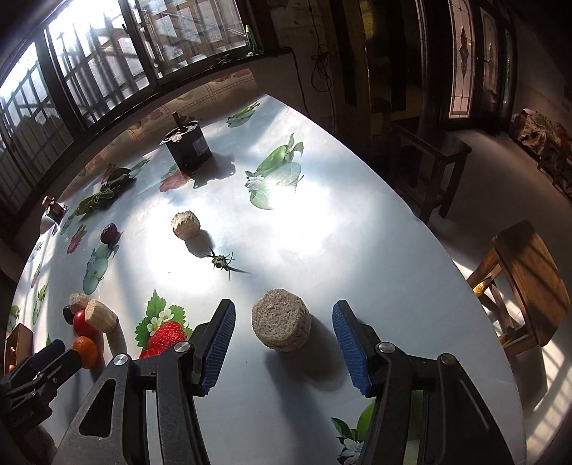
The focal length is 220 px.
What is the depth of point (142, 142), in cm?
46.3
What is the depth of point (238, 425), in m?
0.099
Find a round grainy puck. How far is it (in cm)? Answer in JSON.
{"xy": [281, 324], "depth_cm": 10.6}
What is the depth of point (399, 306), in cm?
10.8
